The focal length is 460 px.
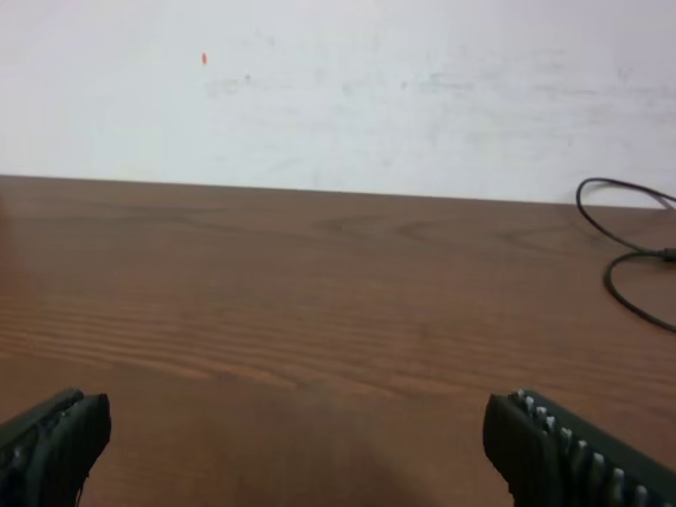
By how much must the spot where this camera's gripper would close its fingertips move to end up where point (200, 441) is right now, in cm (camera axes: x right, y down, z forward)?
(-7.8, 8.4, 18.5)

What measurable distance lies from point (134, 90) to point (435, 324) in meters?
0.473

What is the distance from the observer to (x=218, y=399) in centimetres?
31.0

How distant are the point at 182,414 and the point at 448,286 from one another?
26.4 cm

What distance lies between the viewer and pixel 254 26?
1.729ft

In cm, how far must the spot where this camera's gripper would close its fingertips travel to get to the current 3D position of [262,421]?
21.9

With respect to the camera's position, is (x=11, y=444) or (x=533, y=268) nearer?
(x=11, y=444)

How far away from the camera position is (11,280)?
0.415 meters

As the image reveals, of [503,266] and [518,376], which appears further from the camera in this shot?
[503,266]

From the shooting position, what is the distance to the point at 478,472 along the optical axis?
10.84 inches

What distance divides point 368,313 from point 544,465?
31.9 centimetres

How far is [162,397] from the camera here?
307 mm

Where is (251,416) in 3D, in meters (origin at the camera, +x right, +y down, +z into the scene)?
(-0.058, 0.108, 0.299)

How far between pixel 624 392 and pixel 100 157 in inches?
25.56

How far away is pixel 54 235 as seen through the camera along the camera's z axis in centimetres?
49.4

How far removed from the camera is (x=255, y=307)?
0.400 m

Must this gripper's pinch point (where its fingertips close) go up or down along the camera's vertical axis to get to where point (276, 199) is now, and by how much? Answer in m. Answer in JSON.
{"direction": "up", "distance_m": 0.105}

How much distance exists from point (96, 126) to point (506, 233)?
545 mm

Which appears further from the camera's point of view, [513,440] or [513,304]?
[513,304]

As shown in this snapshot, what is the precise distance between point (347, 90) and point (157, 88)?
0.242 m

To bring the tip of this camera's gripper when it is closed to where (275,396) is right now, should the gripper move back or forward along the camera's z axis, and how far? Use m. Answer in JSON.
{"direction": "forward", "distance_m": 0.220}

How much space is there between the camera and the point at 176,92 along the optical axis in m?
0.569

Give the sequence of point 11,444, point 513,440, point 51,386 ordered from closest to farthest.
point 11,444 < point 513,440 < point 51,386

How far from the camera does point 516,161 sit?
0.593 meters

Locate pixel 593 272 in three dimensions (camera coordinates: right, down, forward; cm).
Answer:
(25.2, 1.9, 47.3)

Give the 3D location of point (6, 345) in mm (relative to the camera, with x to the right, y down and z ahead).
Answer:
(-264, 73, 340)

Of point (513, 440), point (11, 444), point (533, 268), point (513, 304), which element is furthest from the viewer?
point (533, 268)
